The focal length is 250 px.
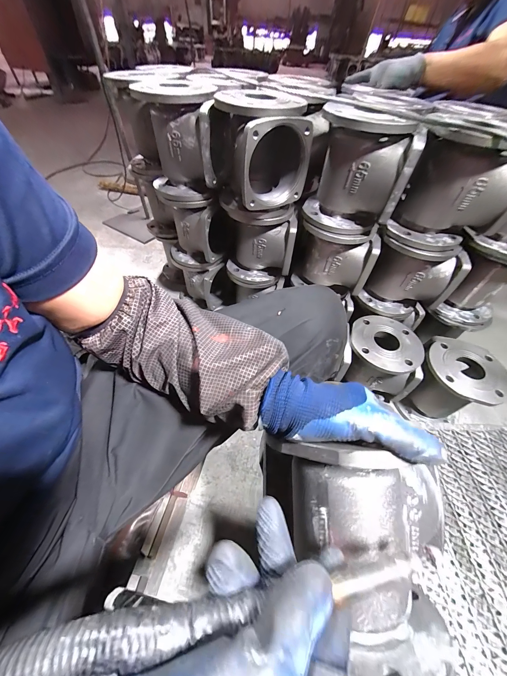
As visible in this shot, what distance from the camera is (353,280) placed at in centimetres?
64.8

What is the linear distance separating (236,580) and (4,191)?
263 millimetres

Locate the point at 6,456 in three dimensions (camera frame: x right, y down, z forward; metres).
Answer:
(-0.163, 0.078, 0.164)

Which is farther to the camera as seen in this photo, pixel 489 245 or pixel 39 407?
pixel 489 245

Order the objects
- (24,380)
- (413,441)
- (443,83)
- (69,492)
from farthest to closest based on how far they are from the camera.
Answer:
(443,83) → (69,492) → (413,441) → (24,380)

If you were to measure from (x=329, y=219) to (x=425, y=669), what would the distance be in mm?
656

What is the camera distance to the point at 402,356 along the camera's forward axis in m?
0.60

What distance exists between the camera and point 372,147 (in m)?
0.45

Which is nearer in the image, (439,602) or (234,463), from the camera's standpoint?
(439,602)

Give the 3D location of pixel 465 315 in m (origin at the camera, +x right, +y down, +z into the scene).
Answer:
(0.576, -0.061, 0.677)

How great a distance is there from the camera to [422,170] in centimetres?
60.2

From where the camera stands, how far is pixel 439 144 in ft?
1.72

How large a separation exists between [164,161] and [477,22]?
1.00m

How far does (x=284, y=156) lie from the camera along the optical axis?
52.1 cm

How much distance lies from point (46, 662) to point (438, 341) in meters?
0.80

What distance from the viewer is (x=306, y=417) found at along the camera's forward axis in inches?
8.58

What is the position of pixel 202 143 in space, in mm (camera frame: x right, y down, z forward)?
(-107, -406, 519)

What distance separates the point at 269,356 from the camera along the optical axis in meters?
0.24

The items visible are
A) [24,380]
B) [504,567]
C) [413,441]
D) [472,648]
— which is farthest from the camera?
[504,567]

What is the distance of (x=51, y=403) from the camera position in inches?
7.35

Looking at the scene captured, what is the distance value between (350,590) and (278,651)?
0.08 meters

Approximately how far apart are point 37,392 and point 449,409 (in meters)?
0.77

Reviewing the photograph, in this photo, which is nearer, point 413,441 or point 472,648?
point 413,441
